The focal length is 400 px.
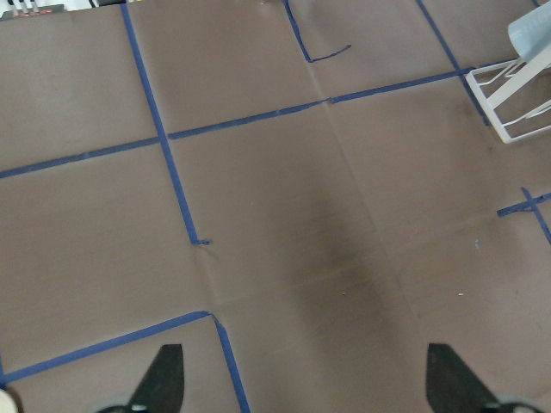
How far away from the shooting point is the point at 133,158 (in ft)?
1.719

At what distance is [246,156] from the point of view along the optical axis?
55.0 centimetres

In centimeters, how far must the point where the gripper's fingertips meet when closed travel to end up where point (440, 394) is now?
5.0

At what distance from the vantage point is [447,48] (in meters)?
0.673

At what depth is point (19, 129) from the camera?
1.684ft

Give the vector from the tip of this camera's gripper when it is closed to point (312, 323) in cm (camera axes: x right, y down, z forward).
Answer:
(3.1, 8.5, 33.4)

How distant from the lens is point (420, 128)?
611 millimetres

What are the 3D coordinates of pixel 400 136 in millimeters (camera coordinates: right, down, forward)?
(185, -108, 600)

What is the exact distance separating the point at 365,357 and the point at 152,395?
0.427m

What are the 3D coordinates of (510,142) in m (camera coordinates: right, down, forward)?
(0.366, -0.104, 0.628)

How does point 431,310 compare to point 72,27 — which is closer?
point 431,310

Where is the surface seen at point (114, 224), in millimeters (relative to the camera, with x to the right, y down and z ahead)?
(-202, 21, 494)

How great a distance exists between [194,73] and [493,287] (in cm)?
51.8

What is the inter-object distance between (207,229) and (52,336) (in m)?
0.209

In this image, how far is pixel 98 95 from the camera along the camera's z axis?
0.545 m

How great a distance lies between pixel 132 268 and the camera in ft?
1.577

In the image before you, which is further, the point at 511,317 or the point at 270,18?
the point at 270,18

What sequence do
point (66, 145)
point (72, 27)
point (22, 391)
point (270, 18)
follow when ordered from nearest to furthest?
point (22, 391), point (66, 145), point (72, 27), point (270, 18)

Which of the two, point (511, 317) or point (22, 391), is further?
point (511, 317)

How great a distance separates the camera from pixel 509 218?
58.5 centimetres

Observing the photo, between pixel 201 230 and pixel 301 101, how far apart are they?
0.244 meters

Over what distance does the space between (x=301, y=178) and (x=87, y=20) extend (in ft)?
1.277

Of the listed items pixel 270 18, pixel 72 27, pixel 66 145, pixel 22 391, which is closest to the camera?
pixel 22 391

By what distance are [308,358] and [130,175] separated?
0.320 meters

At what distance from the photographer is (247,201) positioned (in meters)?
0.529

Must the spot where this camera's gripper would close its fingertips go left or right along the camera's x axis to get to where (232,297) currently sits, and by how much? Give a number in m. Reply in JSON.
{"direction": "left", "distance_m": 0.068}

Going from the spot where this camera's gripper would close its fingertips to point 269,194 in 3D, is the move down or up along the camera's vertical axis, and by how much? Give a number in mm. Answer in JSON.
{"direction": "up", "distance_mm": 77}
